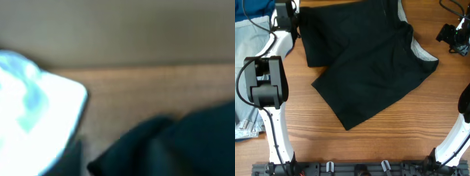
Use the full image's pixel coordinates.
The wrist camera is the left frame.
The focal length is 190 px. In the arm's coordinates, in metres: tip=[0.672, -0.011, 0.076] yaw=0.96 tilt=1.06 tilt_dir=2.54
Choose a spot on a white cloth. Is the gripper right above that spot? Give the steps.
White cloth: pixel (12, 116)
Where the gripper would land: (119, 168)
Error right in the picture ≈ -0.090 m
Error up in the picture ≈ 0.033 m
Picture right, in the arm's axes = (cos(yaw), sin(yaw)) = (cos(0.96), sin(0.96)) = (0.574, 0.819)
Picture up, in the arm's axes = (-sin(yaw), cos(yaw)) = (-0.819, 0.574)
Move = error right × picture right + error up × picture up = -0.090 × (0.574, 0.819) + 0.033 × (-0.819, 0.574) = (-0.079, -0.055) m
Goal = tip + move = (0.672, -0.011) + (-0.079, -0.055) = (0.593, -0.066) m
Length of the move = √((-0.079)² + (-0.055)²) = 0.096 m
Lined up (within 0.02 m)? 0.096 ≥ 0.02, so no
